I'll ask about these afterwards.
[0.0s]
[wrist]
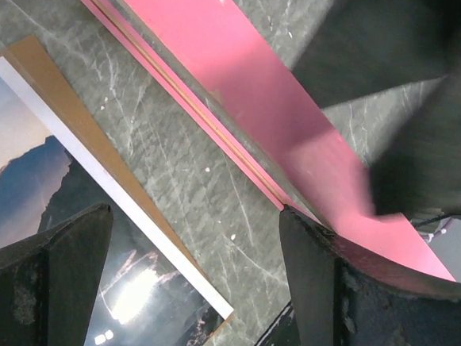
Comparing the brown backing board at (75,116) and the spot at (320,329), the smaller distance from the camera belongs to the spot at (320,329).
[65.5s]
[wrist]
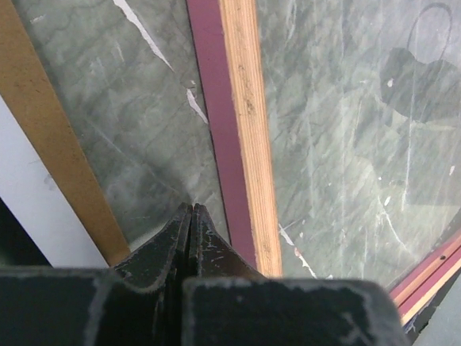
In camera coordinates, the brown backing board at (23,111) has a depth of 3.9 inches.
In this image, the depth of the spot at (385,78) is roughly 8.6 inches.
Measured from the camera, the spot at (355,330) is 1.2 inches away.
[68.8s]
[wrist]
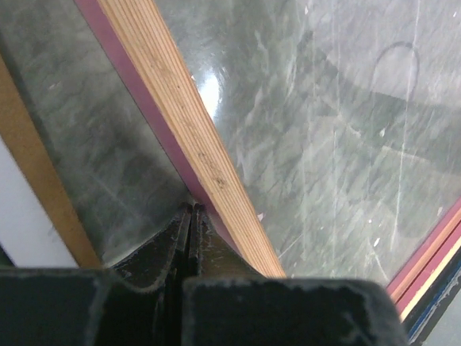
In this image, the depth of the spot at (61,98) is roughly 4.2 inches.
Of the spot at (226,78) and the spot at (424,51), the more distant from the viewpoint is the spot at (424,51).
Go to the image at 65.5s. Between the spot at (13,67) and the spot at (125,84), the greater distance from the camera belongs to the spot at (125,84).
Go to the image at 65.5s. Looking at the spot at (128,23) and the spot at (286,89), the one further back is the spot at (286,89).
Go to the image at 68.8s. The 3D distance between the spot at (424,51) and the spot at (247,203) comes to 6.8 inches.
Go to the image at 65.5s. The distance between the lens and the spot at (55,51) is 4.1 inches.
